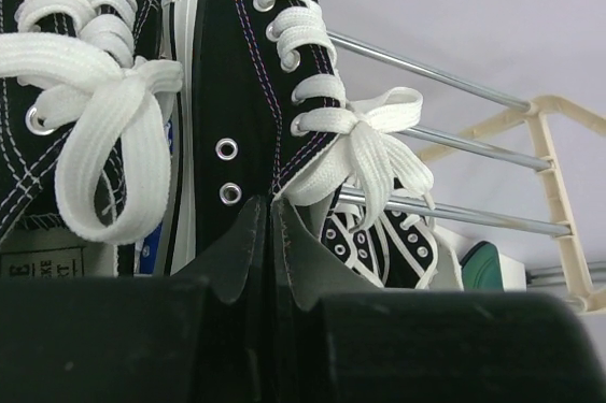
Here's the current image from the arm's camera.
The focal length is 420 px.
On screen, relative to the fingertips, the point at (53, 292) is lower.
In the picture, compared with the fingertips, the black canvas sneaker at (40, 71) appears higher.
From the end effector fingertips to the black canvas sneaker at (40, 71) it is 83 mm.
